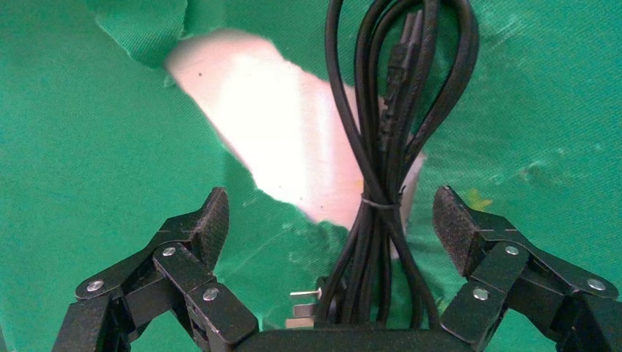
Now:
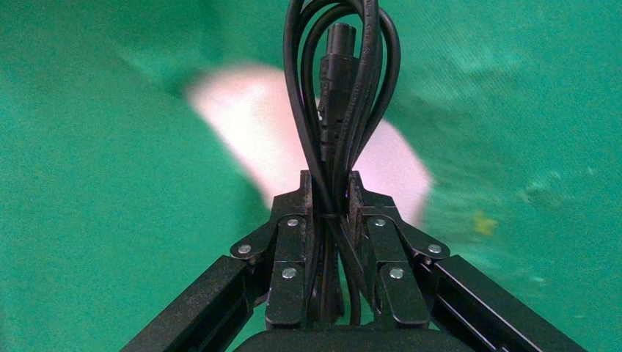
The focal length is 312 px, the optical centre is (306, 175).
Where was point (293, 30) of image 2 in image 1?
moved
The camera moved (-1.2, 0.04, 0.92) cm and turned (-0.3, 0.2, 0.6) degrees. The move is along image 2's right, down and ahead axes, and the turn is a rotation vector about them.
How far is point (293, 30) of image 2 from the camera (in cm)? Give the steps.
Same point in image 1: it moved, so can't triangulate
Depth by eye ≈ 13.8 cm
